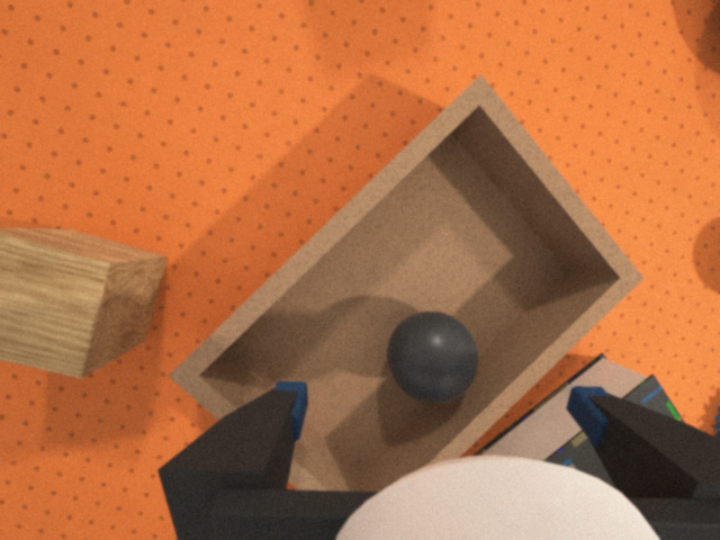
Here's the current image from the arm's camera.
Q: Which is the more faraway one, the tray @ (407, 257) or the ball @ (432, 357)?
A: the tray
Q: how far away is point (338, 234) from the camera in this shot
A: 13 cm
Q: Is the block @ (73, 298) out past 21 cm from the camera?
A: no
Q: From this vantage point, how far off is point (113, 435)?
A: 16 cm
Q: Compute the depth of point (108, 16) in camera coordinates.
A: 14 cm
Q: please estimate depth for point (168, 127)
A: 15 cm
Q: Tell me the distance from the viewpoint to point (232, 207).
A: 16 cm
